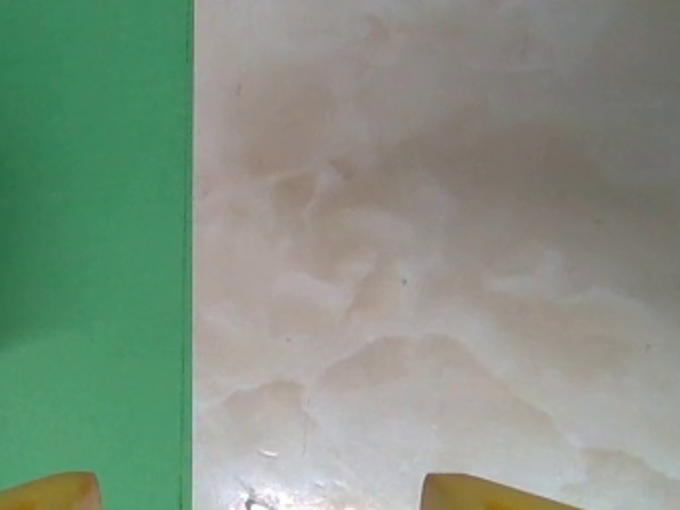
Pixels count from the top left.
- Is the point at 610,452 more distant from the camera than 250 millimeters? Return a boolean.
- false
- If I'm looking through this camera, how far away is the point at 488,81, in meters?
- About 0.132 meters.
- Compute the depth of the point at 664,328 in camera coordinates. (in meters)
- Close to 0.125 meters.
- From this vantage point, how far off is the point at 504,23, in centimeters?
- It's about 12.9 centimeters away.
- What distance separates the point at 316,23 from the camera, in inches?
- Looks like 5.7 inches.
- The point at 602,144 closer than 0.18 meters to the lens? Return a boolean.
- true
